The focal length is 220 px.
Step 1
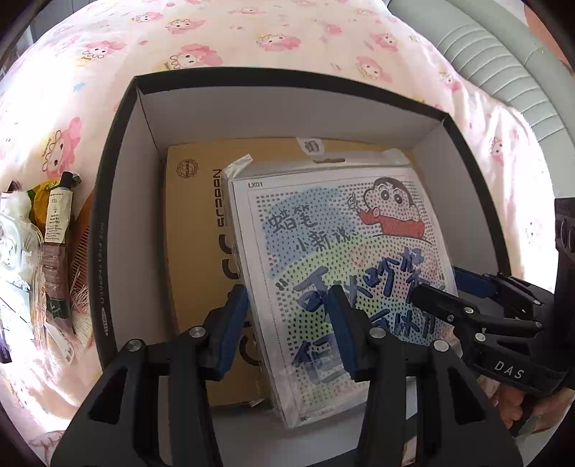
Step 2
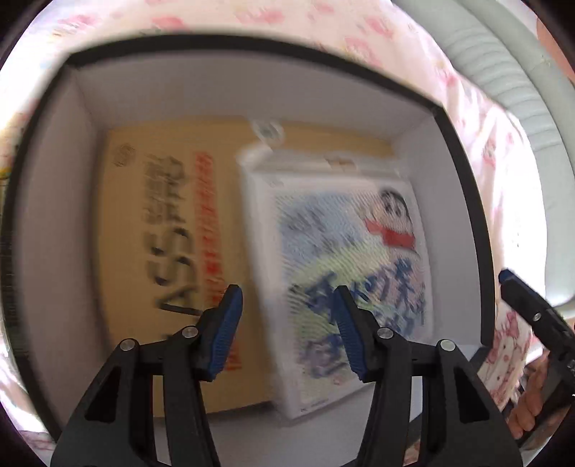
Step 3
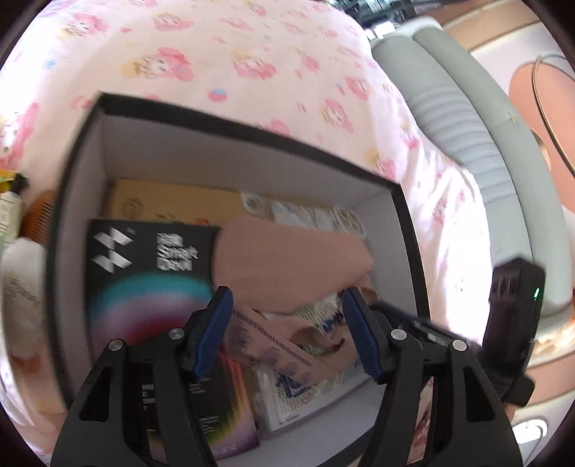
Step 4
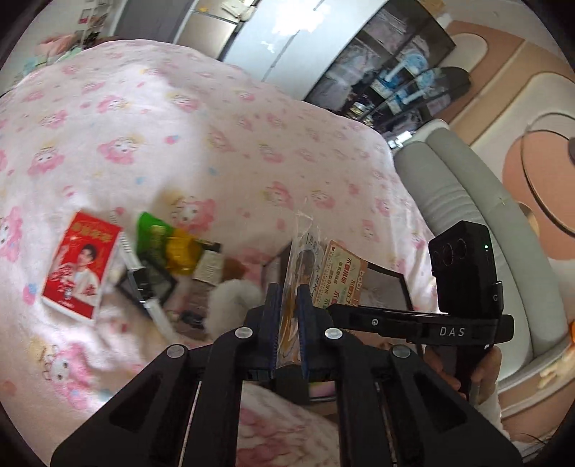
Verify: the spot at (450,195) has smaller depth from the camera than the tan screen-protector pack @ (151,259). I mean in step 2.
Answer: no
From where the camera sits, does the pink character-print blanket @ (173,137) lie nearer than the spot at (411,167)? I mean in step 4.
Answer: yes
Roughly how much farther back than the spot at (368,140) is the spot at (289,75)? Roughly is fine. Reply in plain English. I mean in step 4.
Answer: 0.43 m behind.
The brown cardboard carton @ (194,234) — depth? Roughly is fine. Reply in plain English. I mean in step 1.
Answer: The depth is 0.14 m.
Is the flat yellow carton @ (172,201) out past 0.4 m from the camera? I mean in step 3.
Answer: no
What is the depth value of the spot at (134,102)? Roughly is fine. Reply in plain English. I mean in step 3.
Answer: Its depth is about 0.08 m.
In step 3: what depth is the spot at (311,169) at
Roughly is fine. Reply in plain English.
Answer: Looks like 0.18 m.
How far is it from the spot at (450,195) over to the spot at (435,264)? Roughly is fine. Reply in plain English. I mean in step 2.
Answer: They're about 0.08 m apart.
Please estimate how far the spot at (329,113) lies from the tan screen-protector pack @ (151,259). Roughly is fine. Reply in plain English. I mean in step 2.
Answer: ~0.20 m
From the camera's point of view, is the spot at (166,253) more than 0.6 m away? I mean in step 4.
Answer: no
